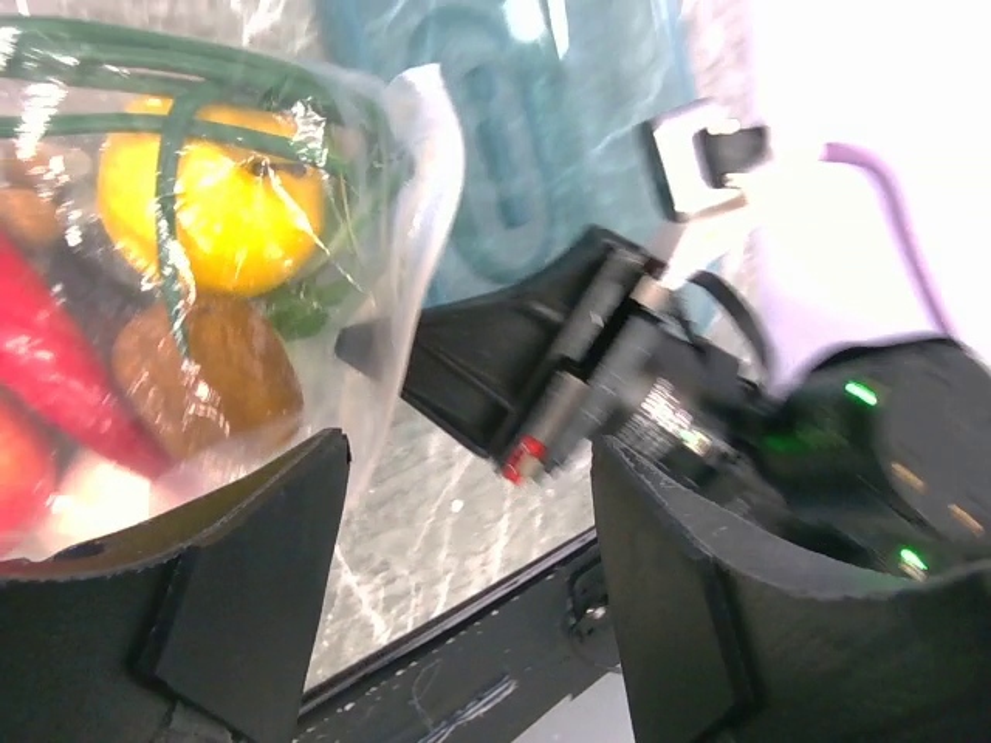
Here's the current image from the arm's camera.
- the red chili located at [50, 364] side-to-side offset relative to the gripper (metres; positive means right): -0.134
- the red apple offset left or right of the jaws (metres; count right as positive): -0.145
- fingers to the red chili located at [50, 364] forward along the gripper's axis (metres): 0.040
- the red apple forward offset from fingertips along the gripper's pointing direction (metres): 0.021
